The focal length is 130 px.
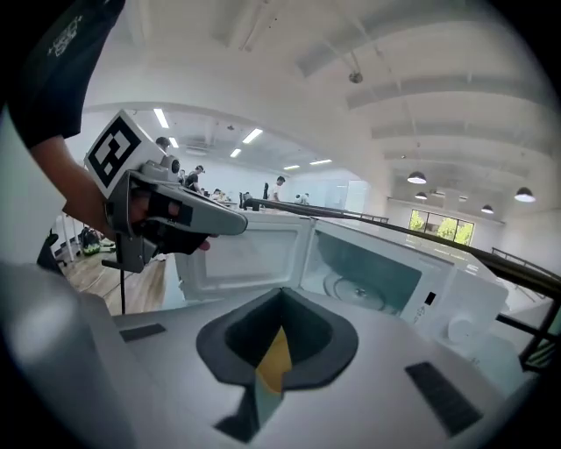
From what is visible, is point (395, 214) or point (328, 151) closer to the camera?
point (328, 151)

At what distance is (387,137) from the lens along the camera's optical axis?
2.839 m

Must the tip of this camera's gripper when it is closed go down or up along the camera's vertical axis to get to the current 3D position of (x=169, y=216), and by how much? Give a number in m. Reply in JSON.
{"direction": "up", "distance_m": 0.060}

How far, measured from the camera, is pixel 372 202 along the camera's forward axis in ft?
14.583

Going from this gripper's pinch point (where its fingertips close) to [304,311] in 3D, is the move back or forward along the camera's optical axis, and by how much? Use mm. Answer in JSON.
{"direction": "back", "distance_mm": 31}

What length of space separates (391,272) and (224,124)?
4758mm

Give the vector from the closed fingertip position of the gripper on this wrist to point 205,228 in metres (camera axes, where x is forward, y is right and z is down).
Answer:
(0.018, -0.073, -0.047)

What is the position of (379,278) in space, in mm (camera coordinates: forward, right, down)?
(403, 360, 206)

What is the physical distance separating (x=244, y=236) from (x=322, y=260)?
1.003ft

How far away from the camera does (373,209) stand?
4635 mm

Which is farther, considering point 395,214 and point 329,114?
point 395,214

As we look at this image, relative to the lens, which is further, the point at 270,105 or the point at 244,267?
the point at 270,105

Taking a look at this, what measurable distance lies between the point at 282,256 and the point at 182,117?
489.9 cm

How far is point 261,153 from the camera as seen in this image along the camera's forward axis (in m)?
5.113

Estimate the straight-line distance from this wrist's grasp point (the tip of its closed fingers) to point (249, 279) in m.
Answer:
0.276

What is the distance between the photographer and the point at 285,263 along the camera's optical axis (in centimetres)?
38.8

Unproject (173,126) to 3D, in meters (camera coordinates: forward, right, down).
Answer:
(3.001, -3.559, -3.147)

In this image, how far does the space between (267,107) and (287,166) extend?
379.4 cm

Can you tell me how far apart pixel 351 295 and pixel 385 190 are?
586.0cm

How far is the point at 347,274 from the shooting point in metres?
0.475

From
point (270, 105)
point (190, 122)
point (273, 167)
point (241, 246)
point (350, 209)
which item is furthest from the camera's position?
point (273, 167)

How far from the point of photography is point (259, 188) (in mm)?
5751

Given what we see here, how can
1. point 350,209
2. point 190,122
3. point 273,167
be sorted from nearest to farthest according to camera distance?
1. point 190,122
2. point 350,209
3. point 273,167

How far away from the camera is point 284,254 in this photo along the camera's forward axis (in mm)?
380

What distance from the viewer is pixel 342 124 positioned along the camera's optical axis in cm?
262.5

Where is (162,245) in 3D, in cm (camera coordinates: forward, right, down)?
(14.6, -16.8, 3.1)

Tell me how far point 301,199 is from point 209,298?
5049mm
